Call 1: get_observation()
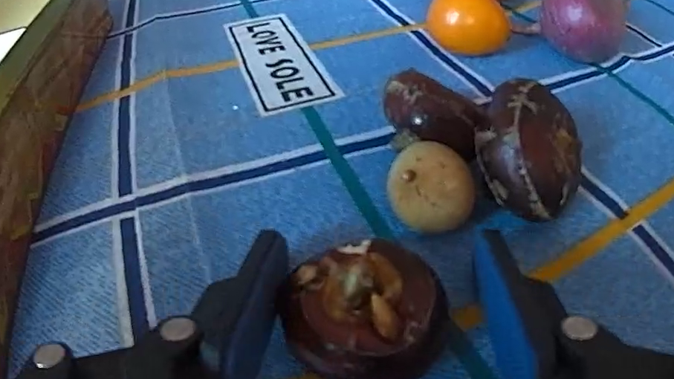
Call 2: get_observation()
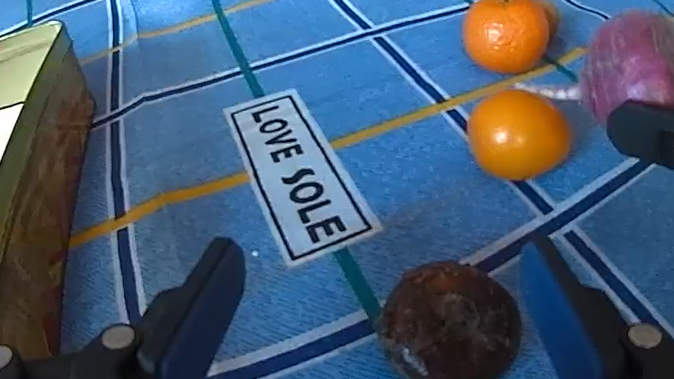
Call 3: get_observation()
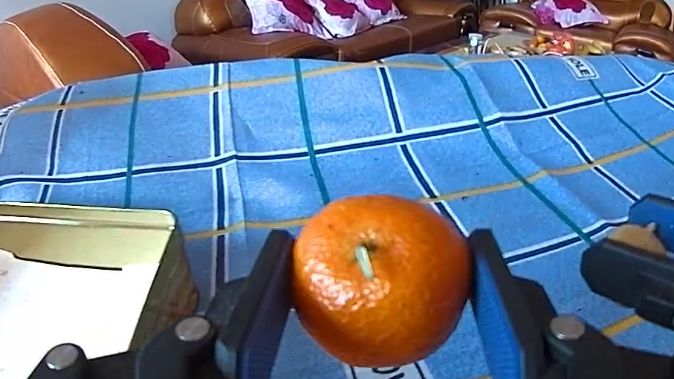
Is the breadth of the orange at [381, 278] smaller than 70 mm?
Yes.
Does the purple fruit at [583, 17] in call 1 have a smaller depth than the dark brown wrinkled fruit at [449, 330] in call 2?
No.
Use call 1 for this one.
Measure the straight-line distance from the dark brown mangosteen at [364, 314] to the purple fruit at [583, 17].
Approx. 184 mm.
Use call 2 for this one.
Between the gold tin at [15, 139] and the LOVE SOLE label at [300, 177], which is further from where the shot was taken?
The LOVE SOLE label.
